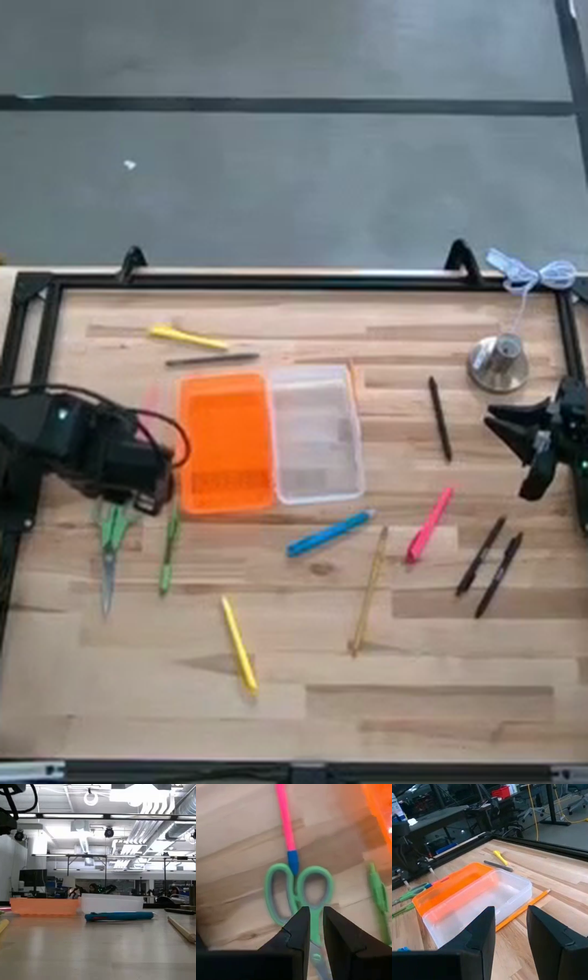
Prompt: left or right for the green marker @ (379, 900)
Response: right

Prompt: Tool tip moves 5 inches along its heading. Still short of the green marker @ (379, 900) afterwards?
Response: no

